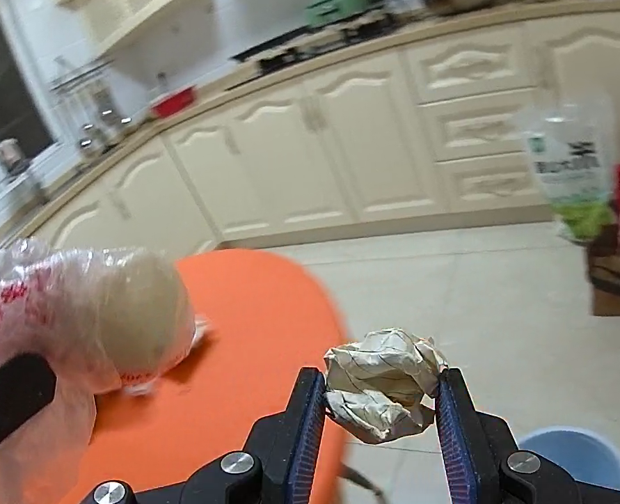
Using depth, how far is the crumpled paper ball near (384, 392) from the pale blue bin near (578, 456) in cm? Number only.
72.4
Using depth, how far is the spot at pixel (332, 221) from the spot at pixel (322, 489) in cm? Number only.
161.2
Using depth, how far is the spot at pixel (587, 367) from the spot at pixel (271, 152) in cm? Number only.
138.9
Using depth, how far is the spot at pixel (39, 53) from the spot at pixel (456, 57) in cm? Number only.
211.0
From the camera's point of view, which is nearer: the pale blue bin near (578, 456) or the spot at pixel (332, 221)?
pale blue bin near (578, 456)
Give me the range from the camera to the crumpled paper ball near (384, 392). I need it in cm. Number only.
11.2
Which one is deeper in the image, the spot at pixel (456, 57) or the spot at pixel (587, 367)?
spot at pixel (456, 57)
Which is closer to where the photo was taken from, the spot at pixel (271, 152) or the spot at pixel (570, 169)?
spot at pixel (570, 169)
